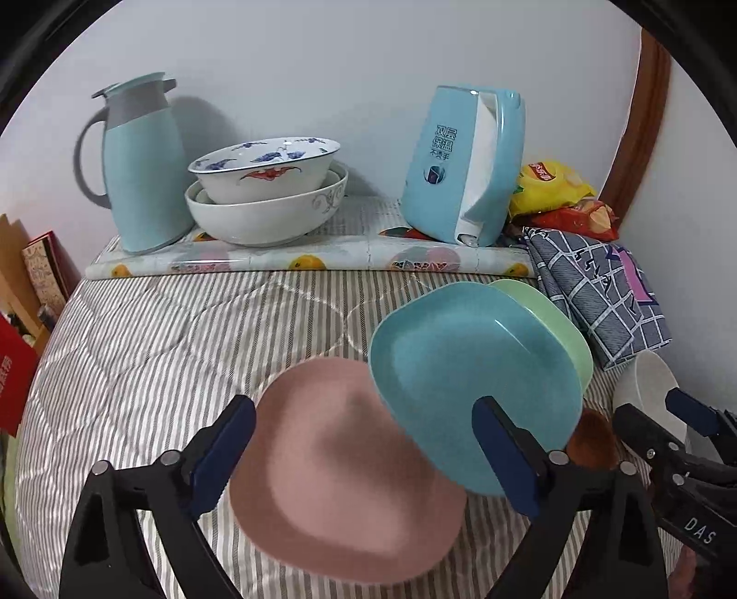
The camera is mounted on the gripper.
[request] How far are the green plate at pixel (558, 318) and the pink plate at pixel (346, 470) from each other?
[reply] approx 9.9 in
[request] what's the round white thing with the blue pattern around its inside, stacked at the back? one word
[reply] bowl
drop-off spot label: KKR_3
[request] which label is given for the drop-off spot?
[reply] it's KKR_3
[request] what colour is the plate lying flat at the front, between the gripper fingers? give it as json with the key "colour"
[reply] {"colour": "pink"}
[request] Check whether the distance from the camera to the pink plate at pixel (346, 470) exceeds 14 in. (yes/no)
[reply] No.
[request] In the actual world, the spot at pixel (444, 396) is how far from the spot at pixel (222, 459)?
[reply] Approximately 5.3 in.
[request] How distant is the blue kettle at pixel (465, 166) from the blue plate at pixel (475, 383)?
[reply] Somewhere around 8.9 in.
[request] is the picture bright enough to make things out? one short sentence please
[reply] yes, it's lit well enough to see the objects clearly.
